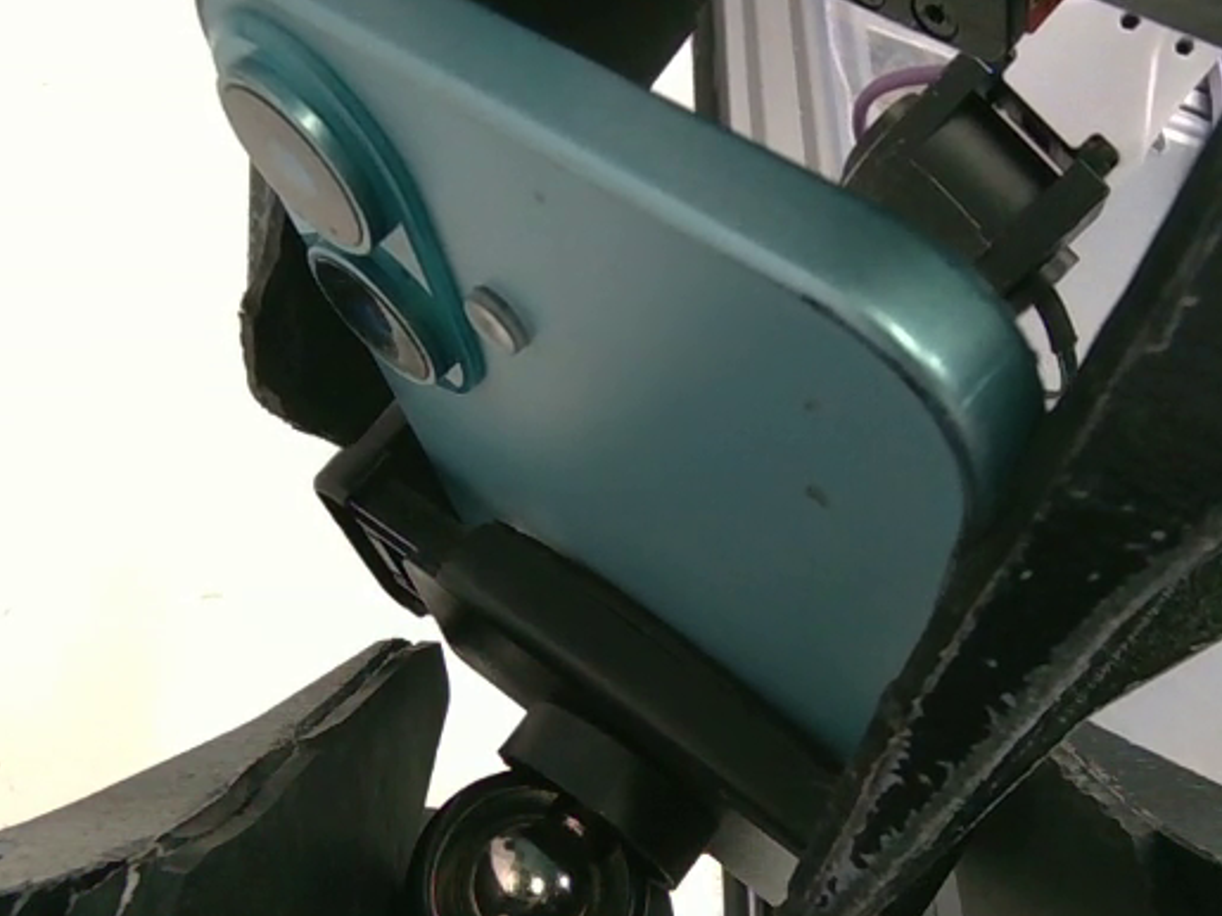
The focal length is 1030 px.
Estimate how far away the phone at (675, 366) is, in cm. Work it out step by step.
Actual size ≈ 6.2 cm
Opposite edges: (219, 78), (957, 545)
Size in the image = √((957 − 219)² + (545 − 78)²) = 873 px
Depth = focal length × actual size / size in the image = 1030 × 6.2 / 873 = 7.3 cm
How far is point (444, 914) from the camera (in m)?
0.109
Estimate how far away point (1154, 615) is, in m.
0.068
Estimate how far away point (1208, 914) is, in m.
0.068
